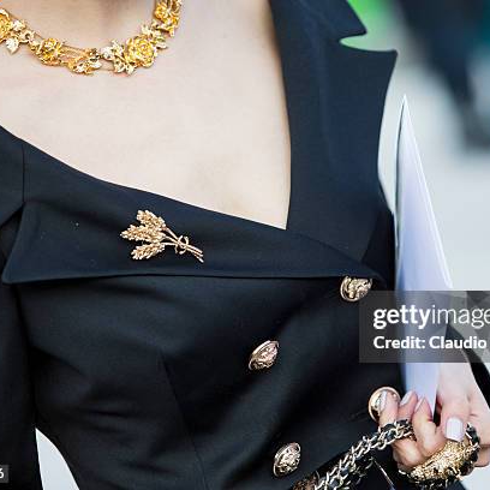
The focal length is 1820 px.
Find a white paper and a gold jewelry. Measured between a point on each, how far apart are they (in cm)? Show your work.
White paper: pixel (417, 244), depth: about 123.2 cm
Gold jewelry: pixel (157, 238), depth: about 124.4 cm
Offset across the image: about 17.7 cm
Depth offset = 124.4 - 123.2 = 1.2 cm
Total distance = sqrt(offset across the image^2 + depth offset^2) = sqrt(17.7^2 + 1.2^2) = 17.7 cm
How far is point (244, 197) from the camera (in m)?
1.31
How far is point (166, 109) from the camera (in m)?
1.33
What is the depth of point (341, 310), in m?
1.31
